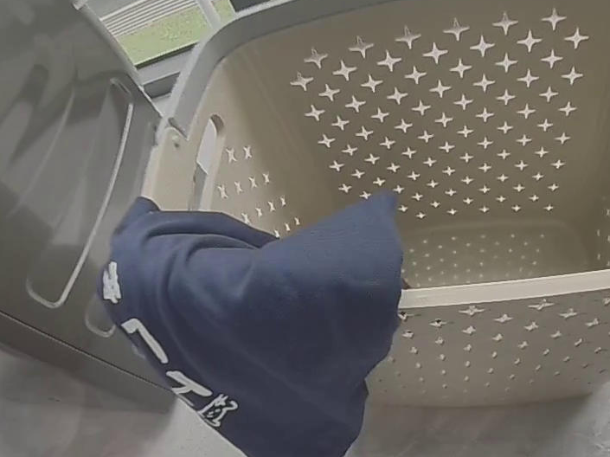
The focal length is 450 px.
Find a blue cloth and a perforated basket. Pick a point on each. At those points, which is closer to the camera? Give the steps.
Blue cloth: pixel (265, 331), depth: about 21.2 cm
Perforated basket: pixel (587, 151), depth: about 38.1 cm
Depths: 21.2 < 38.1
Closer: blue cloth
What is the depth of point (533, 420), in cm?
43.0
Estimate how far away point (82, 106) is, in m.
0.45
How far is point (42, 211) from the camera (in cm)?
40.4
